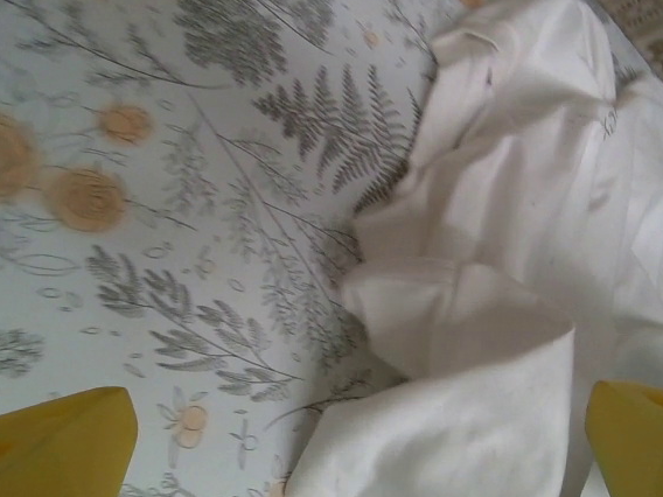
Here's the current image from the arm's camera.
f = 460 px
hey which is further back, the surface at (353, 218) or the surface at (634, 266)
The surface at (634, 266).

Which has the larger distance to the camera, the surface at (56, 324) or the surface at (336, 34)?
The surface at (336, 34).

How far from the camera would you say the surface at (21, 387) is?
Approximately 176 mm.

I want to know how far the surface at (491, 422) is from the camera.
Approximately 176 mm.

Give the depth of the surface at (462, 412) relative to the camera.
Approximately 178 mm.

